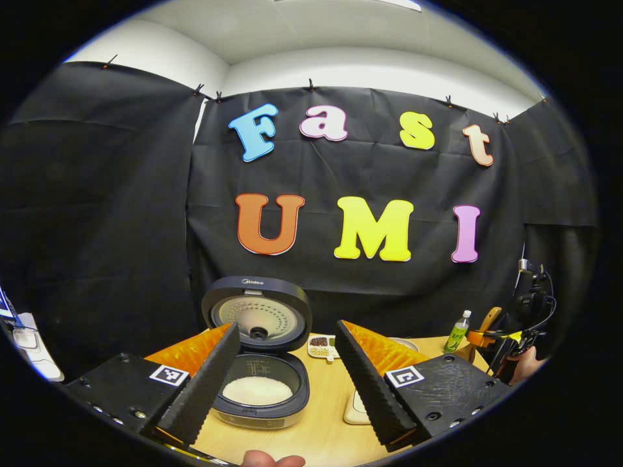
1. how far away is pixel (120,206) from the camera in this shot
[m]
0.547 m
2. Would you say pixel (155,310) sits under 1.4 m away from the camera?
yep
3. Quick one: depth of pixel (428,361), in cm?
6.9 cm
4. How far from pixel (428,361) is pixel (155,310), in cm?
103.7 cm
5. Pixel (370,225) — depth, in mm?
841 mm
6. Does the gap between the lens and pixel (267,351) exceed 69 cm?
nope
